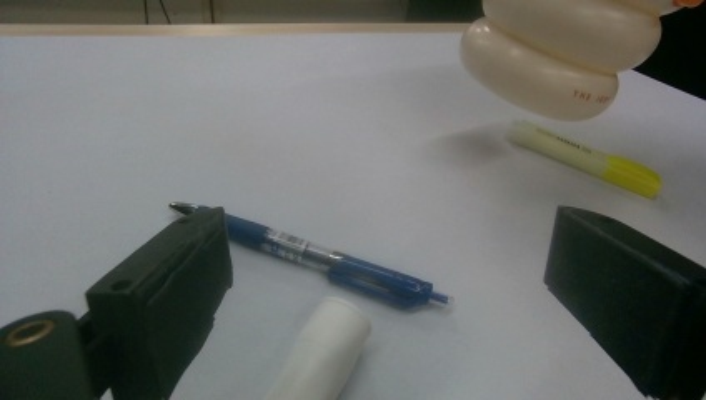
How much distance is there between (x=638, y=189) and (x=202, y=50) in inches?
15.76

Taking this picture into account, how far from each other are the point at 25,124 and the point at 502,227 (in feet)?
1.016

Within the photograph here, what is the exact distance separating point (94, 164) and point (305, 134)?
135 mm

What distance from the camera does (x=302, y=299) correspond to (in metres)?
0.168

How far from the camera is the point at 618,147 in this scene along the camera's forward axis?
0.345 metres

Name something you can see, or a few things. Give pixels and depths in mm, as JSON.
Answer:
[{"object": "highlighter", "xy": [586, 154], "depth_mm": 293}, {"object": "cup", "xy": [553, 50], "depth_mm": 198}, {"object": "white cylinder", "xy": [322, 354], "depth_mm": 128}, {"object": "blue pen", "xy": [325, 259], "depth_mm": 176}]

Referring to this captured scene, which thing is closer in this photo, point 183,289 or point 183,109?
point 183,289

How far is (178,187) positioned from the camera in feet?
0.686

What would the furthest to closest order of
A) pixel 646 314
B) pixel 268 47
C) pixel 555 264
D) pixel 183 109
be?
pixel 268 47 → pixel 183 109 → pixel 555 264 → pixel 646 314

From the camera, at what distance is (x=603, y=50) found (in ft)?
0.622

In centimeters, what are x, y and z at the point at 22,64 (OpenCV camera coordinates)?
(-25.7, -10.6, 27.9)

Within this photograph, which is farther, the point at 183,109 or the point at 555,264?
the point at 183,109

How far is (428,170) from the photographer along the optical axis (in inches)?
10.32

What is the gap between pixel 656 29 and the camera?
0.625 ft

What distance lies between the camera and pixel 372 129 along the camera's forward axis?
29.3cm

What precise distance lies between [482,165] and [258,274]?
7.45 inches

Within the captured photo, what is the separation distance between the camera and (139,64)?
0.309 meters

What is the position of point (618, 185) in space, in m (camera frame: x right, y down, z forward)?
(0.213, -0.012, 0.288)
